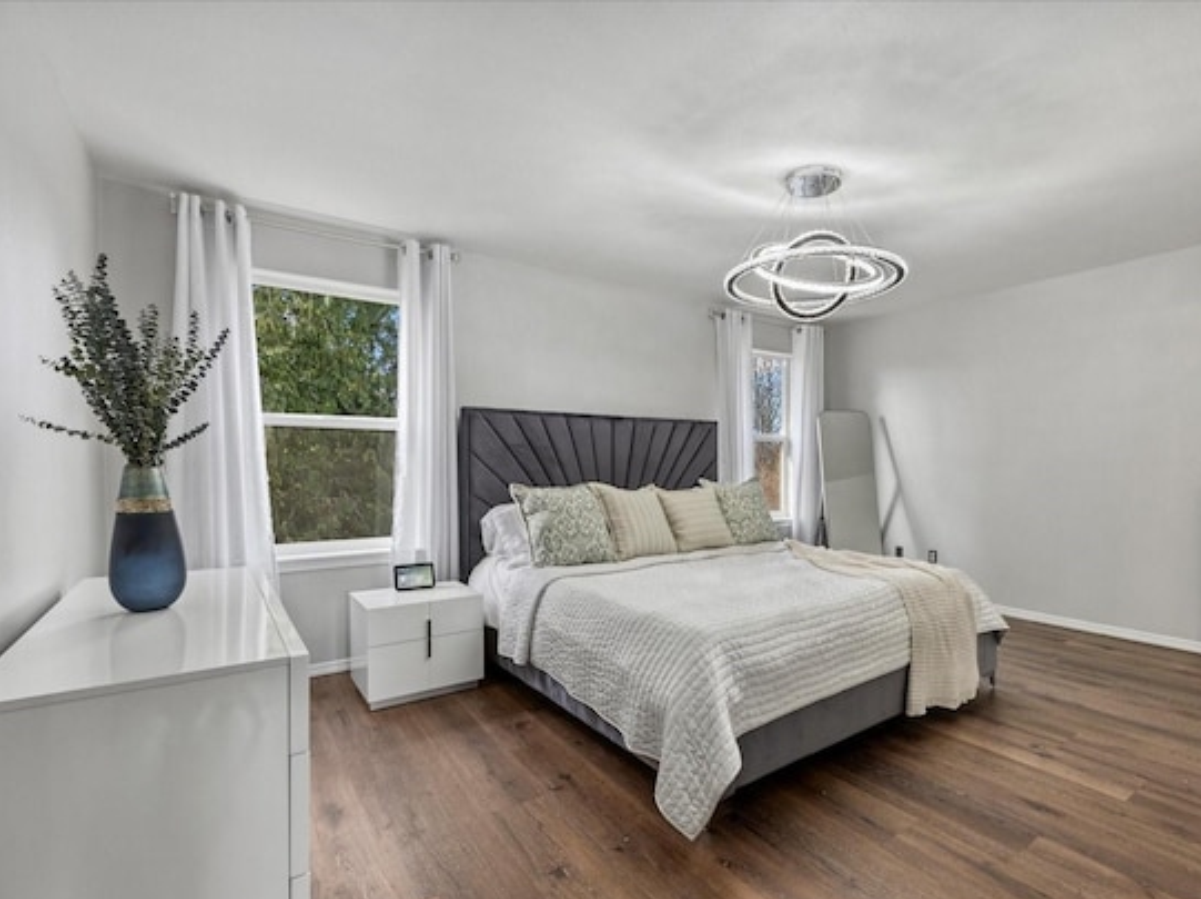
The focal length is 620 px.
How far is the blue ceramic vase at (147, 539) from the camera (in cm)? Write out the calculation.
Edge pixels: (147, 466), (147, 613)
Real size ~ 37.2 cm
Apparent size = 613 - 466 = 147 px
Distance = focal length * real size / apparent size = 620 * 37.2 / 147 = 156.9 cm
